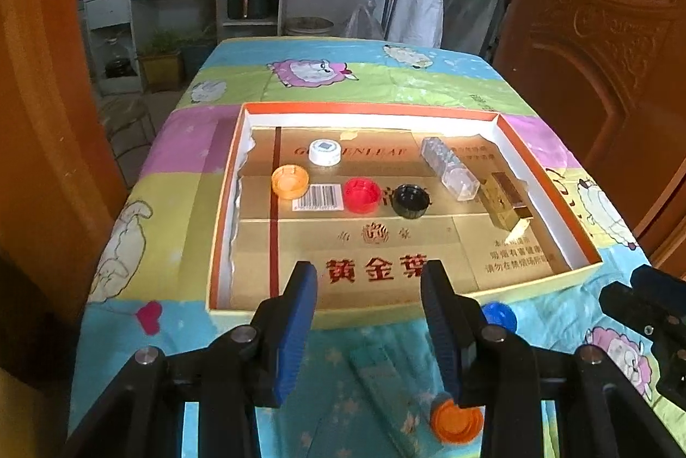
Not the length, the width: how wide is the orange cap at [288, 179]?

31 mm

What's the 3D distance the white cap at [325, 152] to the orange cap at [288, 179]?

50 mm

